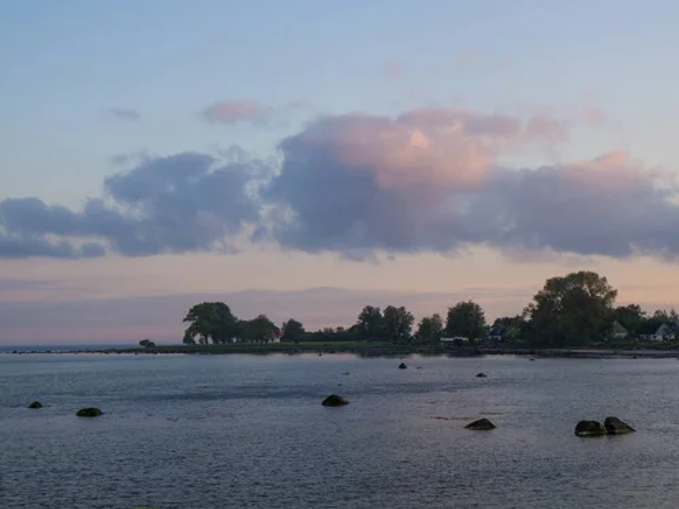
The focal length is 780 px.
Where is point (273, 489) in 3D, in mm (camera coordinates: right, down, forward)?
(-3605, 12947, 42941)

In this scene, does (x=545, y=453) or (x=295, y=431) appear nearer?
(x=545, y=453)

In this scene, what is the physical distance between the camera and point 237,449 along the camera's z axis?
57.5 meters

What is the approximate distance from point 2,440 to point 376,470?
34.1 meters

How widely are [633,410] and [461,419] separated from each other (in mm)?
19246

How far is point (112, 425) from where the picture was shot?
73.8 m

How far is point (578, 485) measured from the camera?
1657 inches

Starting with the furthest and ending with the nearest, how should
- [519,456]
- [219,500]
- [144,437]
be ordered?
[144,437], [519,456], [219,500]

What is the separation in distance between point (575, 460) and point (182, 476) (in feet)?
81.3

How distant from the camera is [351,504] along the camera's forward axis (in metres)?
38.9

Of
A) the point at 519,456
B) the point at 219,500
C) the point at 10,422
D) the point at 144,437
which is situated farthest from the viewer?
the point at 10,422

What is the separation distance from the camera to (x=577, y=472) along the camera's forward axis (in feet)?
150

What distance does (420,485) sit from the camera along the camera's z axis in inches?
1704

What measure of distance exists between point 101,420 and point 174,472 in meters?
32.6

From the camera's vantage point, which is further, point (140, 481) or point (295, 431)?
point (295, 431)

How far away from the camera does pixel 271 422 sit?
245 feet

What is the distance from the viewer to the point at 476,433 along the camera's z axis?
208 feet

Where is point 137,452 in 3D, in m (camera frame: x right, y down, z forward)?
(-14.57, 14.29, 56.40)

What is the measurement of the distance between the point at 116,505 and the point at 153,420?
1543 inches

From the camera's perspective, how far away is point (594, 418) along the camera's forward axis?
241ft

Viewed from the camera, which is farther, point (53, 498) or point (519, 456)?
point (519, 456)

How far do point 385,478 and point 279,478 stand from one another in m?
6.29

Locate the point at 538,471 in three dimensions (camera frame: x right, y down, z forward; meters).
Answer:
(11.88, 12.94, 46.12)
